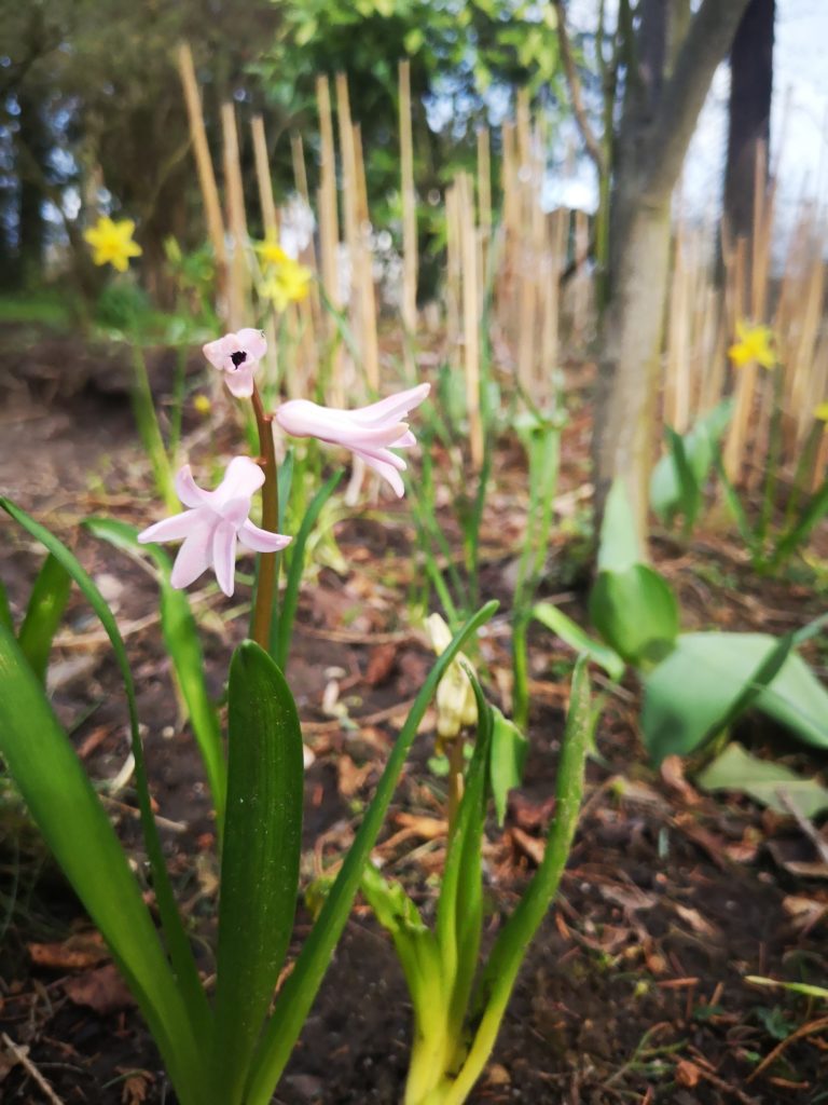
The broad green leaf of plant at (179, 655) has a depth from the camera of 241 millimeters.
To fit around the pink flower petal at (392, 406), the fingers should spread 5 millimeters.
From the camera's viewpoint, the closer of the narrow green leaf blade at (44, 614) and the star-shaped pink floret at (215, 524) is the star-shaped pink floret.
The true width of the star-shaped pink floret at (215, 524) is 26 millimeters.
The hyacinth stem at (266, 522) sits 203 millimeters from the camera.
